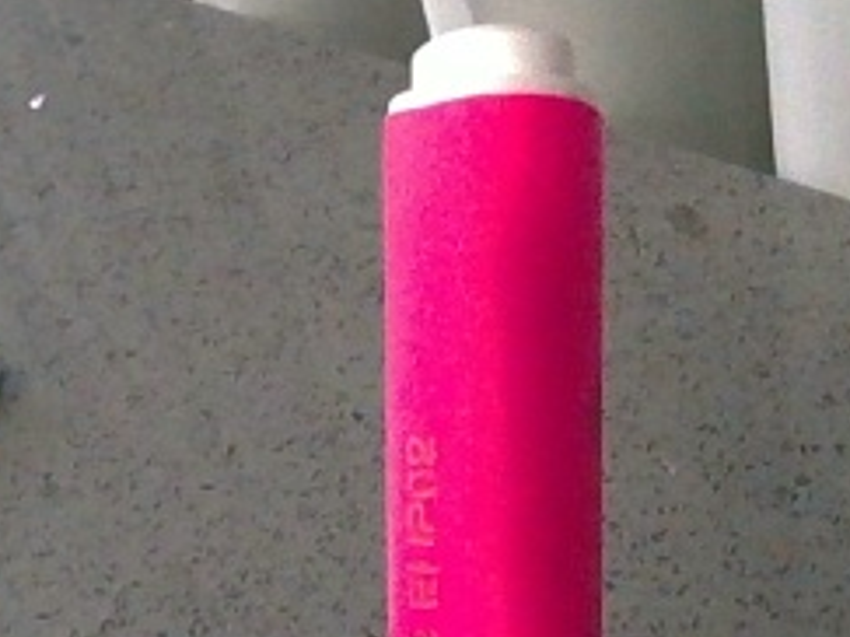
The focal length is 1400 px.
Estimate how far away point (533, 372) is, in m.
0.09
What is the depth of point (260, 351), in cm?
38.3
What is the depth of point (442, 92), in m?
0.09
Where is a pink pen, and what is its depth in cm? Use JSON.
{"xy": [491, 131], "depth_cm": 9.2}
